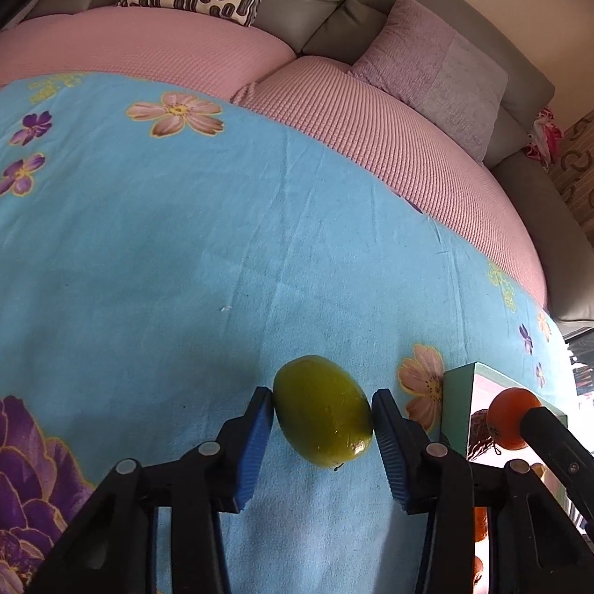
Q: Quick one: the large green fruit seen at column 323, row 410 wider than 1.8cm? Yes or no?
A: yes
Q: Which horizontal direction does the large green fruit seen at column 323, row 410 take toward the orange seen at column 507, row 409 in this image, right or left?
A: right
